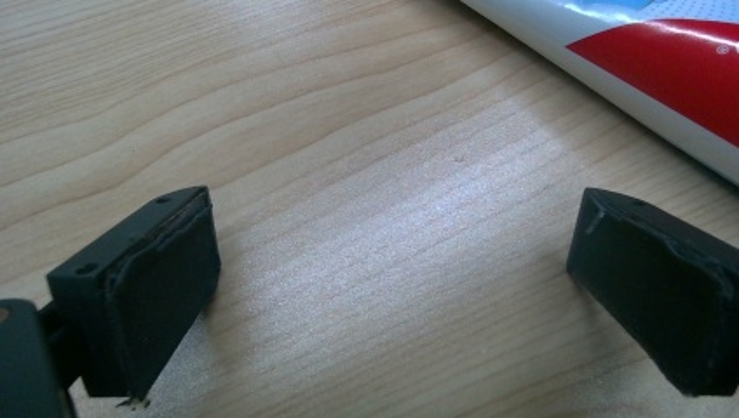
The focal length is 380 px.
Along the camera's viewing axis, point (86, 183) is 11 cm out.
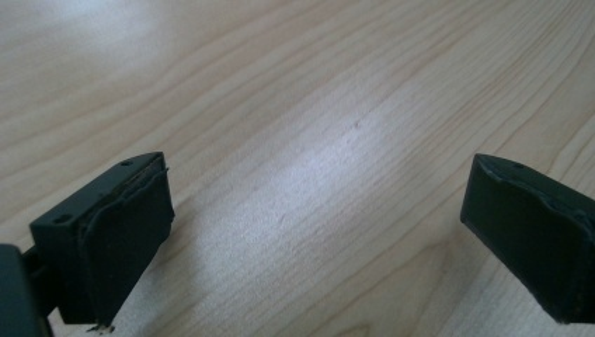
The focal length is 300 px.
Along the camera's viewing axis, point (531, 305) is 10 cm out.
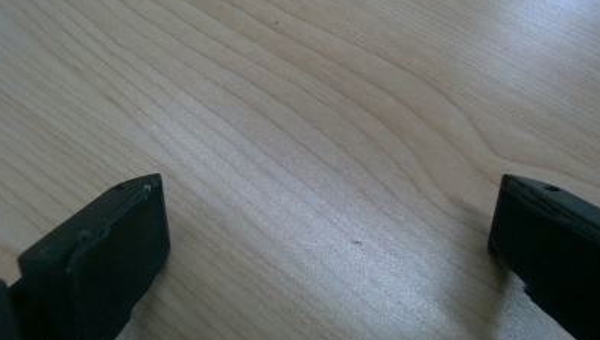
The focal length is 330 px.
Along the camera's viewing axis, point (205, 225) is 10 cm out.
